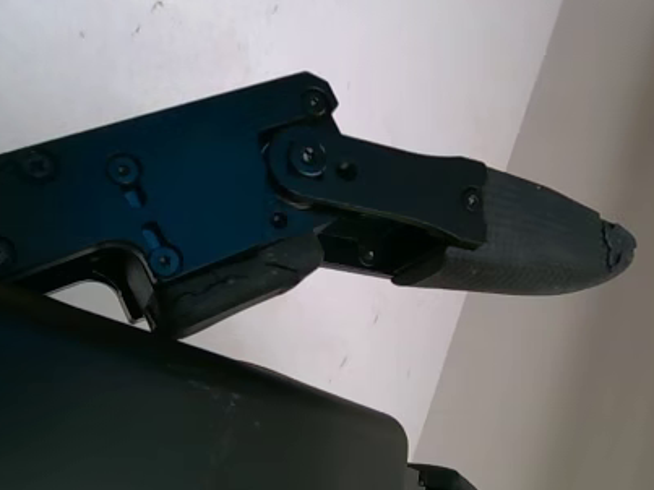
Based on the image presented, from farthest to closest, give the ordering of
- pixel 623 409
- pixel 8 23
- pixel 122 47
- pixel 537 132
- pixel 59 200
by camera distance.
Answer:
pixel 537 132
pixel 623 409
pixel 122 47
pixel 8 23
pixel 59 200

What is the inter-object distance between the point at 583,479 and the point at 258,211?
2.279 ft

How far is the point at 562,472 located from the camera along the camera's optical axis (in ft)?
2.201

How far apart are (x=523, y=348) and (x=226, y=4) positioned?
538mm

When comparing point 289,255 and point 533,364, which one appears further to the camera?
point 533,364

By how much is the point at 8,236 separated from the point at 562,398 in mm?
709

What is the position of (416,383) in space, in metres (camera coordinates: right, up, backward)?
(0.088, -0.137, -0.625)

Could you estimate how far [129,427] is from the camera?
0.062 m

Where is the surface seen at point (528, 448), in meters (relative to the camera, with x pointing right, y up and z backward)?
(0.219, -0.222, -0.679)

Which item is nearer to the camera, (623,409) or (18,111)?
(18,111)

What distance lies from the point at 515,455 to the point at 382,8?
19.22 inches

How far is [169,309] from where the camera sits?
84 millimetres

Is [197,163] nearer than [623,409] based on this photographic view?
Yes

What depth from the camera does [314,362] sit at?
433 mm

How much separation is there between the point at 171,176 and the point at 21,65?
0.166m

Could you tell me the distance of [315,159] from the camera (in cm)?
9.1

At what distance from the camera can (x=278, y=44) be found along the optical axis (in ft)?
1.113

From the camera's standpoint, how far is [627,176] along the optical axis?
80.1cm

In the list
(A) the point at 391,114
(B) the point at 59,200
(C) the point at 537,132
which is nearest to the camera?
(B) the point at 59,200

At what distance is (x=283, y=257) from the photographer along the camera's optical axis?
90 millimetres

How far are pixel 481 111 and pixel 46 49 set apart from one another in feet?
1.636

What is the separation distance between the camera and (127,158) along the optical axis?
82 millimetres

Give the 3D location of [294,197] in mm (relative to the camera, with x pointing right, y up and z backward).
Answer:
(-4, 7, -89)
